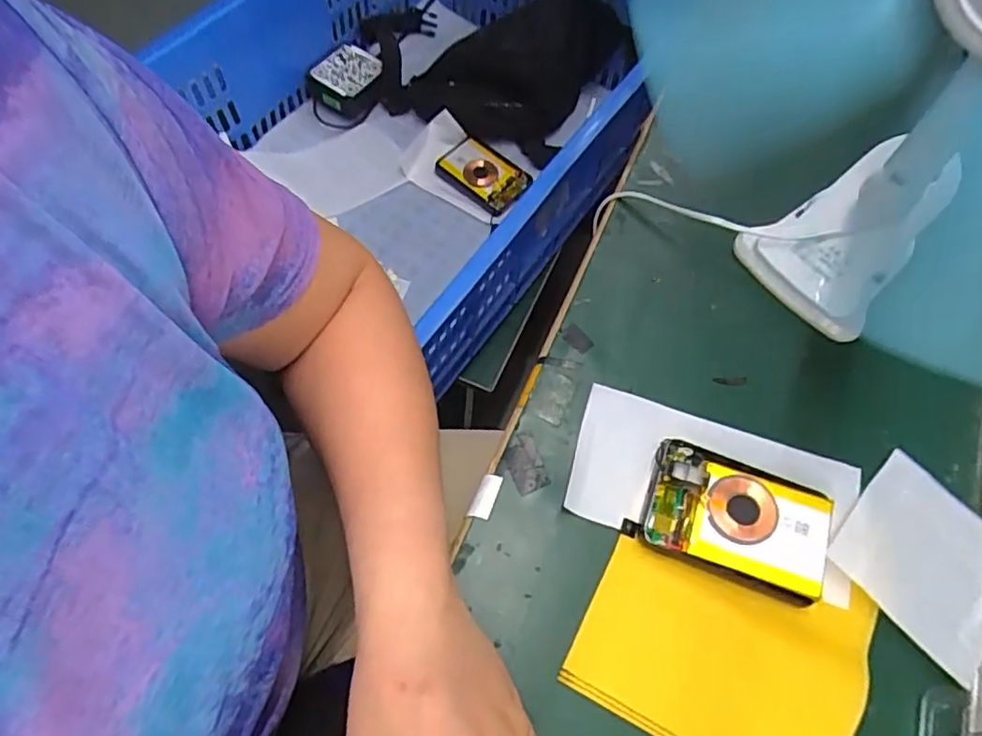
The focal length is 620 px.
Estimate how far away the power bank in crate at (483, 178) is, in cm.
75.2
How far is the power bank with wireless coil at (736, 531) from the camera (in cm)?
37.8
